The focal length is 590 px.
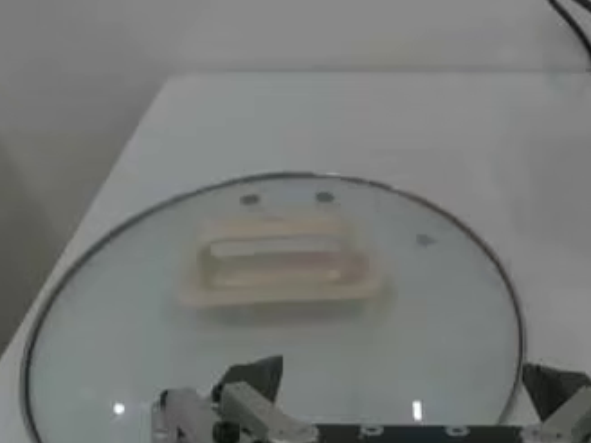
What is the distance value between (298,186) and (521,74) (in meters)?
0.30

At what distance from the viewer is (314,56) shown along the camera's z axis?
61.7 cm

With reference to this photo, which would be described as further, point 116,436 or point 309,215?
point 309,215

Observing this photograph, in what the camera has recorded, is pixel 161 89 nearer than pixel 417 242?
No

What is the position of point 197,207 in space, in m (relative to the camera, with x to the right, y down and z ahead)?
(-0.069, -0.010, 0.439)

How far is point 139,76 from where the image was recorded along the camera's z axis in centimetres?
64.8

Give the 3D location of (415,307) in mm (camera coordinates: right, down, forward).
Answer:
(72, 51, 350)

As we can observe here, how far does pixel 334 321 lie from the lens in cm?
34.5

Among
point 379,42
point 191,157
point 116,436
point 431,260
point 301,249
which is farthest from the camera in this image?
point 379,42

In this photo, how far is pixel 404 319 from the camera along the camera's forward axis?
34.1 cm

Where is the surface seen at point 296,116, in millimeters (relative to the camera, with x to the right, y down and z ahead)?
(2, -97, 551)

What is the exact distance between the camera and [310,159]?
0.49m

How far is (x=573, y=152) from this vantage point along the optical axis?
1.577 feet

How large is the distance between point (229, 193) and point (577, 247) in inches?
9.97

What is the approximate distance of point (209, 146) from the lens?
0.52 meters

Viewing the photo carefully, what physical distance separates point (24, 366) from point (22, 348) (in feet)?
0.06

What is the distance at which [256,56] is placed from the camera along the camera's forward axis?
623 mm

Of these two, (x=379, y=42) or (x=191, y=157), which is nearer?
(x=191, y=157)

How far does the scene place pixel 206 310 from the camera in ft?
1.17

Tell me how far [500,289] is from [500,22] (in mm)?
336

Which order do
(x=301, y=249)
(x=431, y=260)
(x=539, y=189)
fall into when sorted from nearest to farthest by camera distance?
(x=301, y=249) → (x=431, y=260) → (x=539, y=189)

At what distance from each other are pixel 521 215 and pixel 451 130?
0.13 meters

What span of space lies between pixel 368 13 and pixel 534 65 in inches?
7.22
